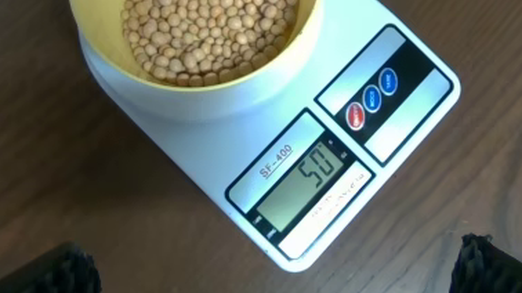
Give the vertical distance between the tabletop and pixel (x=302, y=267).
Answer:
Its height is 15 mm.
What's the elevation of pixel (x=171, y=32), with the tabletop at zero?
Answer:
Its height is 49 mm.
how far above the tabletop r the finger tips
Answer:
I'd estimate 171 mm.
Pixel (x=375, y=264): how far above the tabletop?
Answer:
Its height is 0 mm.
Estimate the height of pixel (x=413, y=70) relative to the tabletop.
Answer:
Its height is 18 mm.
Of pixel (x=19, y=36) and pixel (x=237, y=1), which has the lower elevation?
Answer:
Pixel (x=19, y=36) is lower.
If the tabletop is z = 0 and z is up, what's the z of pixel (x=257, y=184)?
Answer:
Its height is 21 mm.
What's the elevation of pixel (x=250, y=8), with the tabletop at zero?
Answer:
It's 50 mm up.
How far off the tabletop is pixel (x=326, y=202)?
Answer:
It's 16 mm up.
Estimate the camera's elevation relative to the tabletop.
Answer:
The camera is at 271 mm.
